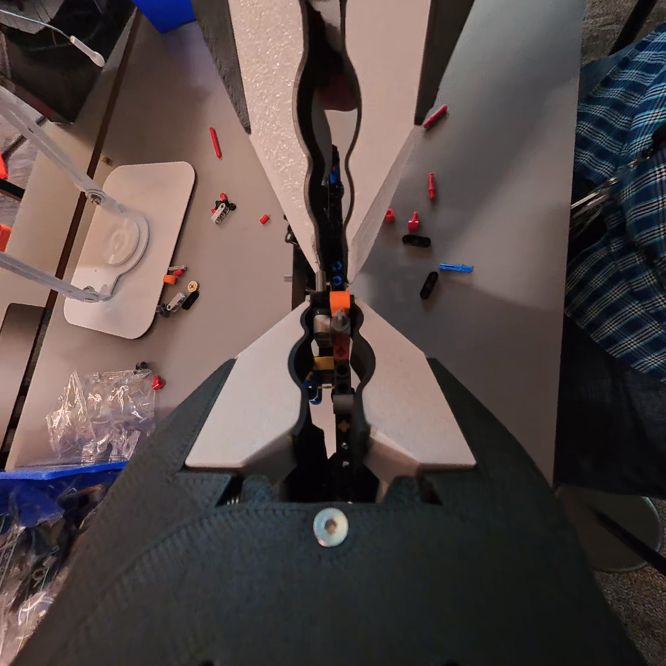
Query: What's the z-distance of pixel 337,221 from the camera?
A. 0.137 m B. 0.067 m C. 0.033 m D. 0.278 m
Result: A
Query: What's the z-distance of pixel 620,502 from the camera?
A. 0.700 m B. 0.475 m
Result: A
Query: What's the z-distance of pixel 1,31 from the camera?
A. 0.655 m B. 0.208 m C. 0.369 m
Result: C
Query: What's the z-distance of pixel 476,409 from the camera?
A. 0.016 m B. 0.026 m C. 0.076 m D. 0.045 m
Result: C
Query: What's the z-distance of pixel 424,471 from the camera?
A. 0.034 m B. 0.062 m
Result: B
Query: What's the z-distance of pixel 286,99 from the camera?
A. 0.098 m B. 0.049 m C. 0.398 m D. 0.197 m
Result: A
